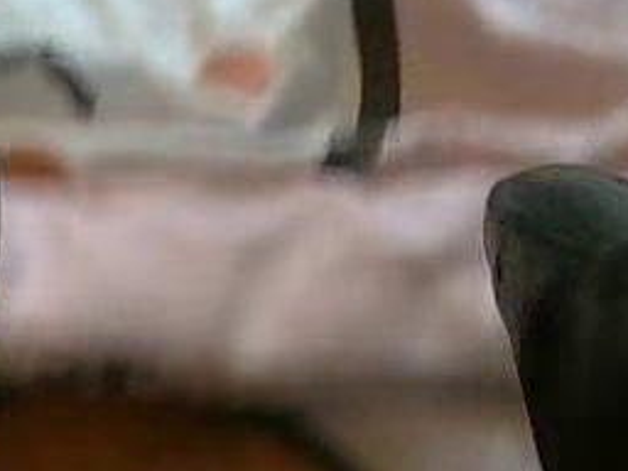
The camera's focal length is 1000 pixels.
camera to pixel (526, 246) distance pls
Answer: about 9.7 cm
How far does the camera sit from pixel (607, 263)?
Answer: about 8.0 cm
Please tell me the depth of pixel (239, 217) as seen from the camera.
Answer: about 20.2 cm
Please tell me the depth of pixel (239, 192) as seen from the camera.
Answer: about 20.7 cm
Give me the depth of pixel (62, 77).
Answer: about 22.1 cm
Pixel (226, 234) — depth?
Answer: about 19.8 cm
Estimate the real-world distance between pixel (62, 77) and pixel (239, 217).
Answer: about 5.7 cm
